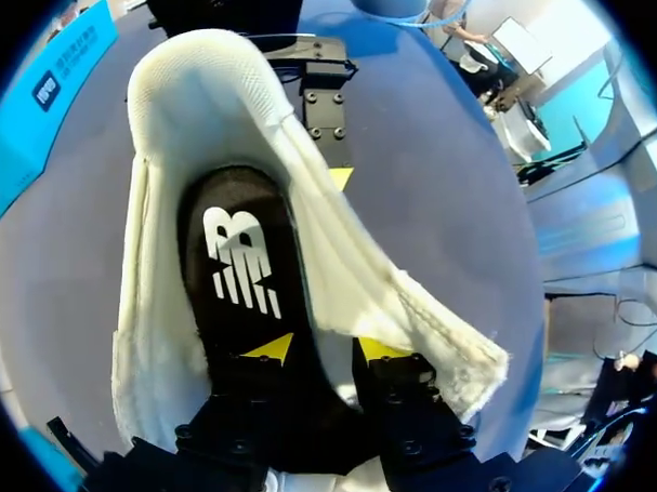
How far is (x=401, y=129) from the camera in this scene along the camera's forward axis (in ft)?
0.632

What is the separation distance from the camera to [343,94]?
0.615 ft

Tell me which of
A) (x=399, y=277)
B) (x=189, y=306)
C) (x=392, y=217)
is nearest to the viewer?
(x=399, y=277)

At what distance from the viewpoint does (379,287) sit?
7.7cm

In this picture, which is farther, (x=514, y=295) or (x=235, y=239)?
(x=514, y=295)

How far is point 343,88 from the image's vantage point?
190 millimetres

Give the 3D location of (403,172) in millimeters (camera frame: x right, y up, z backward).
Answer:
(64, 63, -181)

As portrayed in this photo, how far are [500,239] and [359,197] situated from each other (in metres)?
0.168

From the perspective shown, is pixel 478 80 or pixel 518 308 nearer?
pixel 518 308

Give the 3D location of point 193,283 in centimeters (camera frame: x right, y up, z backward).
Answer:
(-6.8, -1.9, -9.9)

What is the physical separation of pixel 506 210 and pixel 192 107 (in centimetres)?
29.9

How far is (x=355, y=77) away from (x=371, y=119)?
67 millimetres

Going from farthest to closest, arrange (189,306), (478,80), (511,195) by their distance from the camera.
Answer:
(478,80) → (511,195) → (189,306)

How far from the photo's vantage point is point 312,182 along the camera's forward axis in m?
0.067

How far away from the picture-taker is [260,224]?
0.109 meters

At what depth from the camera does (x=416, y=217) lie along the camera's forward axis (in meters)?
0.175

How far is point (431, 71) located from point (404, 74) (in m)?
0.069

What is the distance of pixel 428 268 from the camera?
16.9 centimetres

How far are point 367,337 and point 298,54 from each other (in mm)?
135

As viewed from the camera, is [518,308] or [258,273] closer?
[258,273]

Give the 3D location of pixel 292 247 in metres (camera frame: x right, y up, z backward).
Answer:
(-0.018, -0.001, -0.112)

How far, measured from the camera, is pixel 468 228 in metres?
0.187

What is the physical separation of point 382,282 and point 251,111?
70 millimetres
